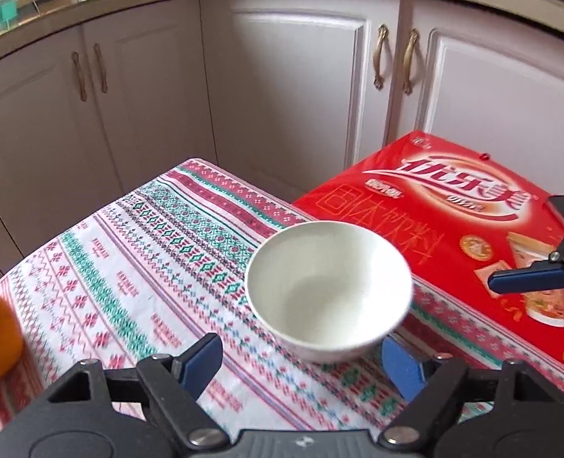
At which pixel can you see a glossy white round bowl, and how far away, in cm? (329, 289), 26.0 centimetres
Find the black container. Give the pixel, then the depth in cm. no black container visible
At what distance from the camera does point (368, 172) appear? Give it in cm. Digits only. 42.6
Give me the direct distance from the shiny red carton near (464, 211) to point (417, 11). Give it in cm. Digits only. 42.1
